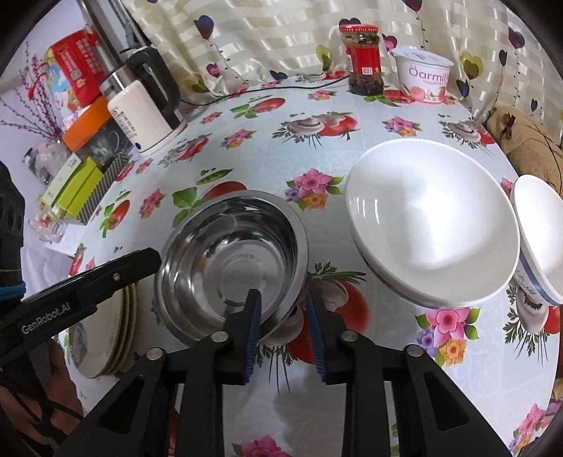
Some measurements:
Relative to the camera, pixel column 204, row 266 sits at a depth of 18.5cm.
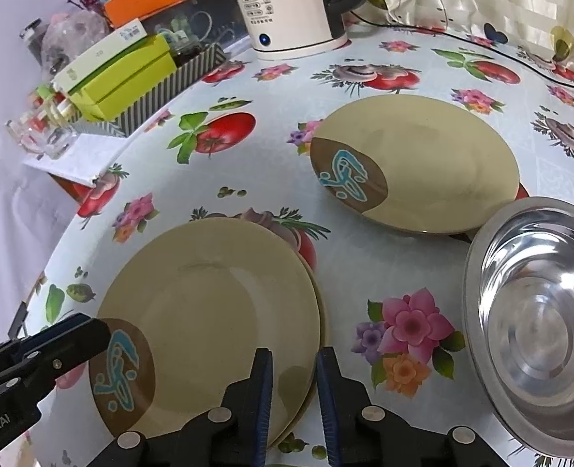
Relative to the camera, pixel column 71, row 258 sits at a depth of 25.2cm.
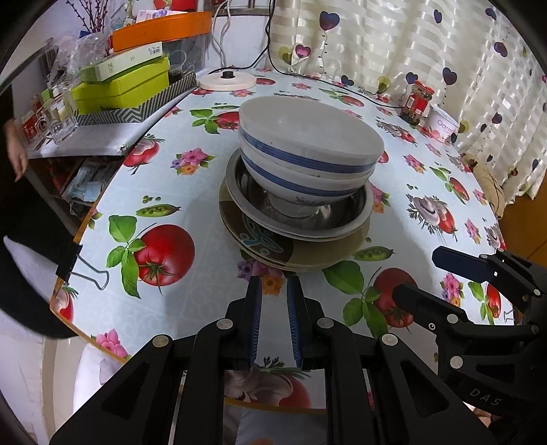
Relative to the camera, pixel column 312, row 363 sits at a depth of 6.6cm.
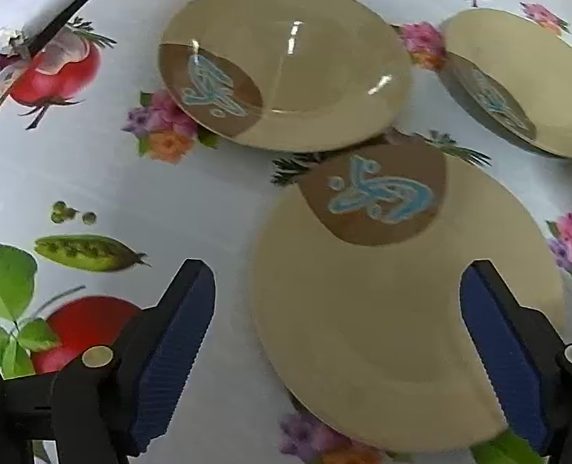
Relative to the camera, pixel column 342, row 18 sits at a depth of 26.1cm.
